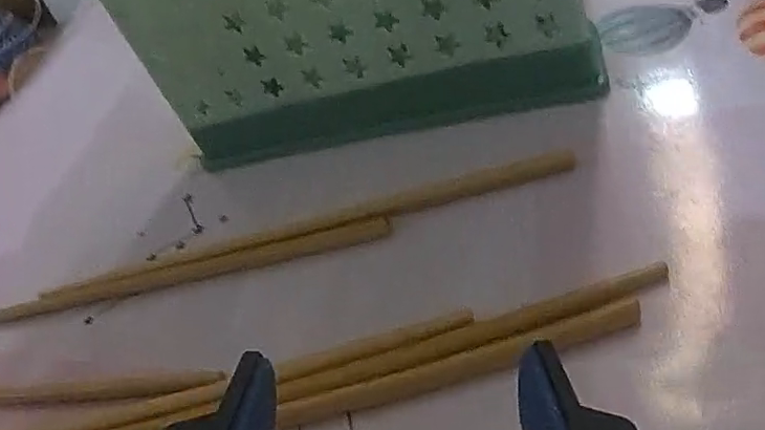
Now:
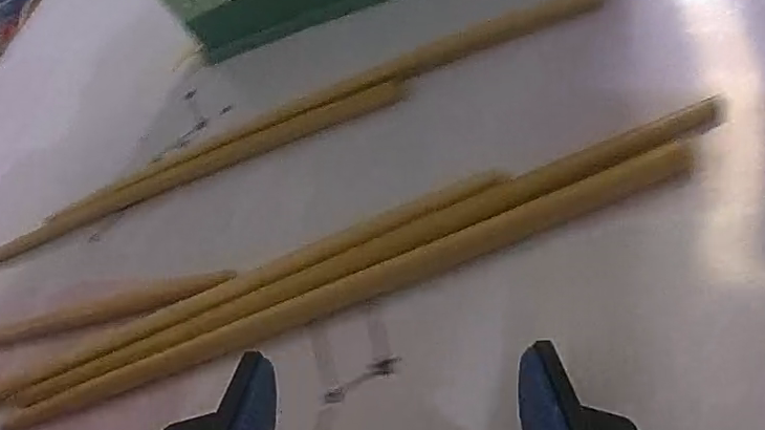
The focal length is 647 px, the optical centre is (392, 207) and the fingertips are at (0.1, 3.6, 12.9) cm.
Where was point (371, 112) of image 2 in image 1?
[360, 244]
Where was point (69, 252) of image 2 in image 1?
[62, 329]
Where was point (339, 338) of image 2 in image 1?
out of view
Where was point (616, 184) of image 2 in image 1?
[575, 331]
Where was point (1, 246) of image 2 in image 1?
out of view
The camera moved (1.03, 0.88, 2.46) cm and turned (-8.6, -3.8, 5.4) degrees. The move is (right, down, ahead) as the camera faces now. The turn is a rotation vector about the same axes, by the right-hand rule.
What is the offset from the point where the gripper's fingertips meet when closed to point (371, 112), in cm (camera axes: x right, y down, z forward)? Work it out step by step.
Same point in image 1: (360, 244)
Lens distortion: small
Without the rotation = (360, 244) rotated by (8.6, 3.8, -5.4) degrees = (402, 148)
Shift in y = 148 - 112 = 36 px
Pixels from centre = 148 - 207 = -59 px
Depth = (focal length * move down - pixels from centre * move ahead) / shift = (647 * 0.88 - (-59) * 2.46) / 36 = (569.36 - (-145.14)) / 36 = 714.5 / 36 = 19.8 cm
Right of the camera = (x - centre x) * depth / focal length = (371 - 392) * 19.8 / 647 = -0.6 cm
Down from the camera = (y - centre y) * depth / focal length = (112 - 207) * 19.8 / 647 = -2.9 cm
Offset = (right, down, depth) - fingertips = (-0.6, -2.9, 19.8) - (0.1, 3.6, 12.9) = (-0.7, -6.5, 6.9) cm
If I closed now, would that point be between the fingertips? no
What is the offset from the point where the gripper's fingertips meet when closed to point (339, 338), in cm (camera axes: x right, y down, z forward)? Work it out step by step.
Same point in image 1: out of view, so can't triangulate
Estimated depth: about 16.1 cm
Right of the camera = (x - centre x) * depth / focal length = (339 - 392) * 16.1 / 647 = -1.3 cm
Down from the camera = (y - centre y) * depth / focal length = (338 - 207) * 16.1 / 647 = 3.3 cm
Offset = (right, down, depth) - fingertips = (-1.3, 3.3, 16.1) - (0.1, 3.6, 12.9) = (-1.4, -0.3, 3.2) cm
If I closed now, would that point be between the fingertips? no
